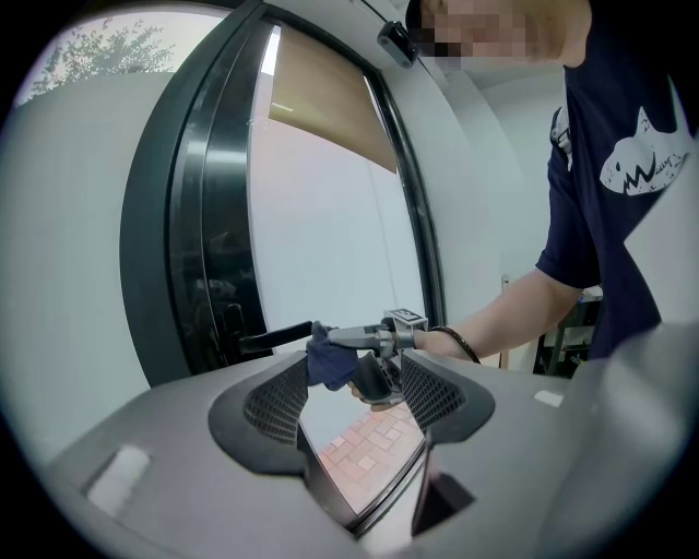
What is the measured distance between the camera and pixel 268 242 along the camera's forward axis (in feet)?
0.944

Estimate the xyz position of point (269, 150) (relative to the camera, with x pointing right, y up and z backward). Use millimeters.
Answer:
(-179, 281, -285)

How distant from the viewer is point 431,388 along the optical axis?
0.207 feet

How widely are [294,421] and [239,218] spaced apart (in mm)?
292

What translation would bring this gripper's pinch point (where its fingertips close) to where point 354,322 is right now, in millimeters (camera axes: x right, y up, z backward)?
(0, -63, -312)

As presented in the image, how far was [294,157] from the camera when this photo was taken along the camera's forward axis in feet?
1.075

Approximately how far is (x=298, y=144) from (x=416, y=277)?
65.2 centimetres

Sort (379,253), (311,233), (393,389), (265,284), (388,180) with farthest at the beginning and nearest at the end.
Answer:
1. (388,180)
2. (379,253)
3. (311,233)
4. (265,284)
5. (393,389)

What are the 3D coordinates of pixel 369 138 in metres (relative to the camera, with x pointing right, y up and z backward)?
(0.072, 0.549, -0.527)

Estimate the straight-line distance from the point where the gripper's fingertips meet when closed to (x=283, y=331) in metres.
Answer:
0.164

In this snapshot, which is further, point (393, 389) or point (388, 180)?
point (388, 180)

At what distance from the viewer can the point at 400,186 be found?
2.225 feet

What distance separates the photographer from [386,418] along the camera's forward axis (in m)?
1.205

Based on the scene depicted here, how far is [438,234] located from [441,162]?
38.1 cm

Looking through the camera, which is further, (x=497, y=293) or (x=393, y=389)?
(x=497, y=293)

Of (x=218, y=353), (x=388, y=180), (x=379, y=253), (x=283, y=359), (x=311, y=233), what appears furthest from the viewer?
(x=388, y=180)

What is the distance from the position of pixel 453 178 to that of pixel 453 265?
44.0 cm

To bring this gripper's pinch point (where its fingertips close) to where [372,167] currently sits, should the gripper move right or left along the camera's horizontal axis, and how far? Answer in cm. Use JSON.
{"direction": "right", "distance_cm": 7.2}

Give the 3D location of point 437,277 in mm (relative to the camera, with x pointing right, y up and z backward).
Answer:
(427, 2, -763)

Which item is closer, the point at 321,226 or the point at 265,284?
the point at 265,284

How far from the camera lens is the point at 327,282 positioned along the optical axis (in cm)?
37.5

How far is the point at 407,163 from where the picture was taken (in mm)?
721

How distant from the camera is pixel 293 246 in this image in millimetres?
323

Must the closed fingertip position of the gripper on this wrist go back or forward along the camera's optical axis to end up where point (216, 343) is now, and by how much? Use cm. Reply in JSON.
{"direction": "forward", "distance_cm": 7.3}

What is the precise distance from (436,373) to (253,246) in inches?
12.25

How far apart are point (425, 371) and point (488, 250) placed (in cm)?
86.4

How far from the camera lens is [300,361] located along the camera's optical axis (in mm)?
82
